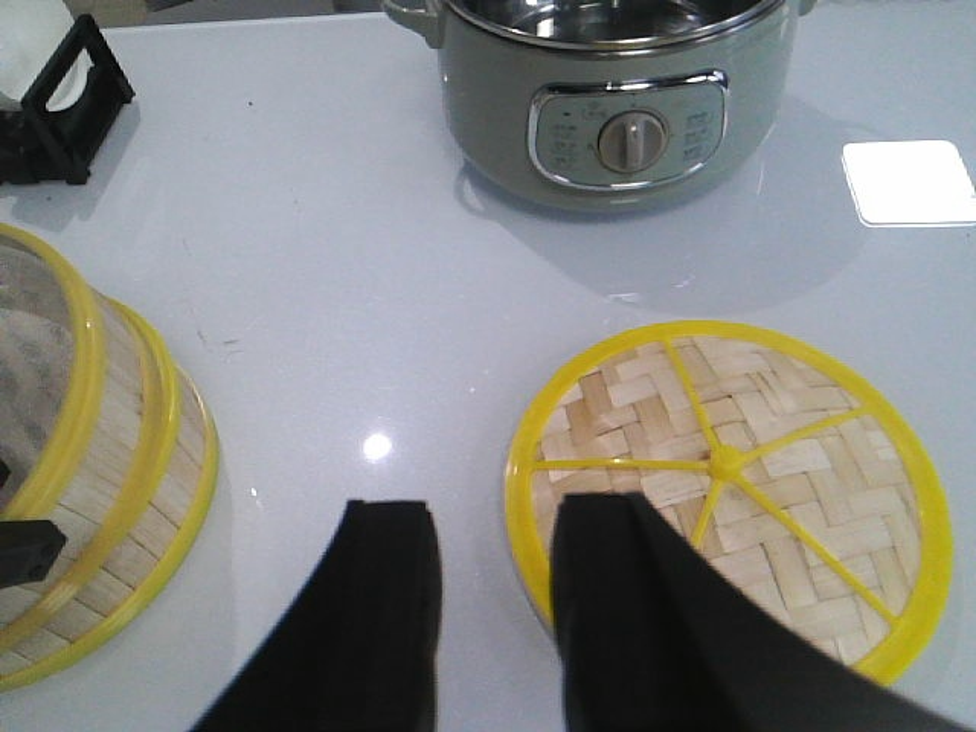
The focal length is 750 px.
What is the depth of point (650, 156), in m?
0.458
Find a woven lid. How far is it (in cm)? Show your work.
Pixel: (764, 449)
Edge pixels: (513, 448), (949, 528)
Size in the image = sqrt((949 - 513)^2 + (528 - 448)^2) = 443 px
True size ≈ 21.7 cm
Depth = focal length * true size / size in the image = 750 * 21.7 / 443 = 36.7 cm
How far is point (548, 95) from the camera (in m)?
0.443
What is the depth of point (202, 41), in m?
0.721
